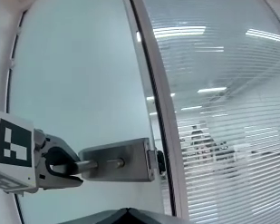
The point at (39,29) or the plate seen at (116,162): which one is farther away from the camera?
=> It would be the point at (39,29).
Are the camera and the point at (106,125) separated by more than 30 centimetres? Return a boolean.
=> True
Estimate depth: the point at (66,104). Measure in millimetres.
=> Close to 650 millimetres.
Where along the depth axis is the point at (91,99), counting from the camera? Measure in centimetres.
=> It's about 64.9 centimetres away.
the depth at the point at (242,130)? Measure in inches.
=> Depth: 22.5 inches.
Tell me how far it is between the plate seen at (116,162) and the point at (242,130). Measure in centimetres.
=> I get 62.3 centimetres.
